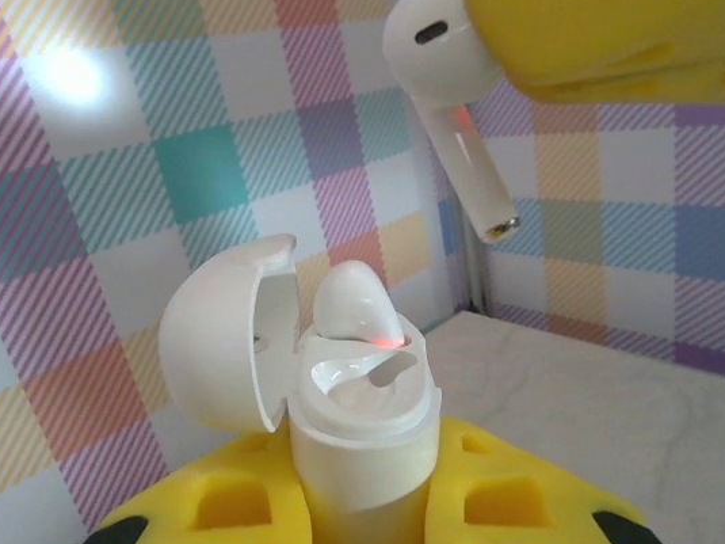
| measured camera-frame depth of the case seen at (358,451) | 6.4 centimetres |
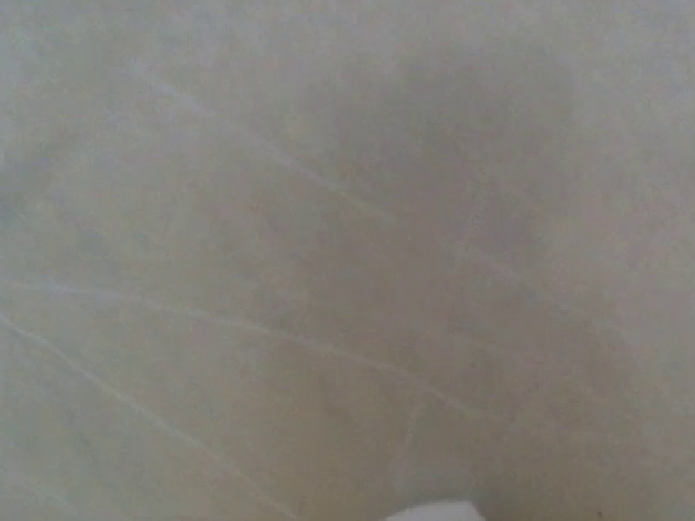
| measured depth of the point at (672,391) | 8.8 centimetres |
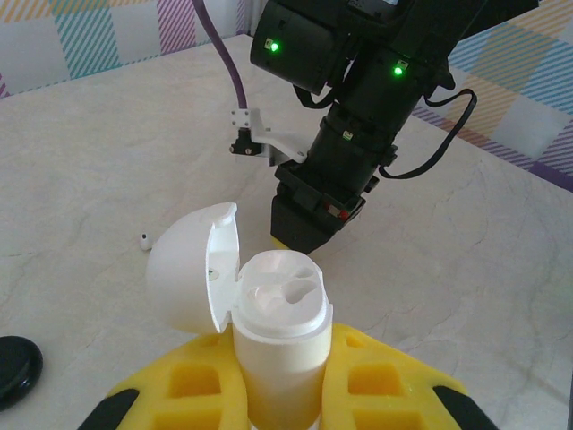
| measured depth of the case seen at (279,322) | 6.4 centimetres |
